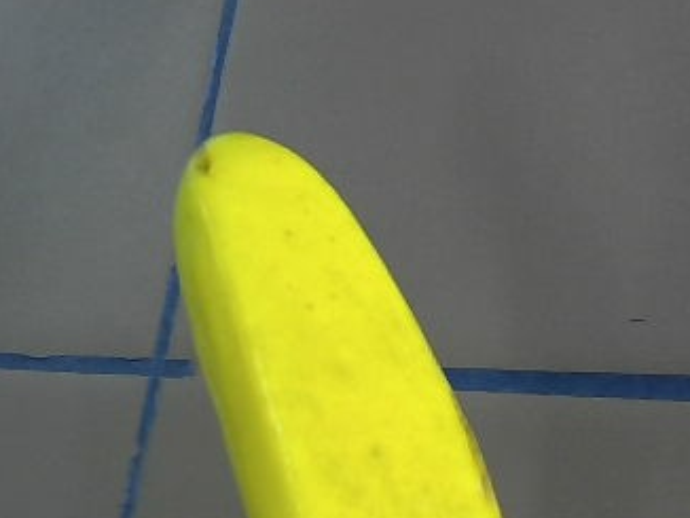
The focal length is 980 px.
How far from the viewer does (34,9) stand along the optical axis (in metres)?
0.702

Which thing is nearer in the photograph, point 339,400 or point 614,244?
point 339,400

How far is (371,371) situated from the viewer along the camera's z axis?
0.146 meters

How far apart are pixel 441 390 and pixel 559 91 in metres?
0.324

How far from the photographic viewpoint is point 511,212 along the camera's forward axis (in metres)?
0.437

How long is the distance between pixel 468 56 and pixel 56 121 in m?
0.297

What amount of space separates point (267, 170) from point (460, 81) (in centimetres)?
32.0

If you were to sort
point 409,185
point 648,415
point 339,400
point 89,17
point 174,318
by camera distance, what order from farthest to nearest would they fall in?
1. point 89,17
2. point 174,318
3. point 409,185
4. point 648,415
5. point 339,400

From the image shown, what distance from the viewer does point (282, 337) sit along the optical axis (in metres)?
0.147

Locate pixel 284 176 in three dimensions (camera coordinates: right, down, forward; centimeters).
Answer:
(-1.1, -1.4, 17.2)

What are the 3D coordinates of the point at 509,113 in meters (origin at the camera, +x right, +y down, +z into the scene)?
(0.076, -0.067, 0.456)

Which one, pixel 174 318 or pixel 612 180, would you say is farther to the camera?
pixel 174 318

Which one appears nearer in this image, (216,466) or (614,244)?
(614,244)

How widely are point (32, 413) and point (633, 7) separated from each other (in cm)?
38.7

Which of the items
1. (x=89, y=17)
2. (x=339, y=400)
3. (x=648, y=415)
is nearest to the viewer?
(x=339, y=400)

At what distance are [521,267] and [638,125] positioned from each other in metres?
0.077

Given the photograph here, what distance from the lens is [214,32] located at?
0.588 meters

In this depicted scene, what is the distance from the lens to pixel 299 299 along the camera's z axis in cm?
15.2

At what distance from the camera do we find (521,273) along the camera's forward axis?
42.4 centimetres

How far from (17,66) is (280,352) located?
1.981 feet

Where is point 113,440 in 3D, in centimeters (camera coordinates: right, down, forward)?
(-12.4, 9.7, 51.9)

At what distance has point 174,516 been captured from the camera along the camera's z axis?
479 mm

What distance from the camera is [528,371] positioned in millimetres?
407
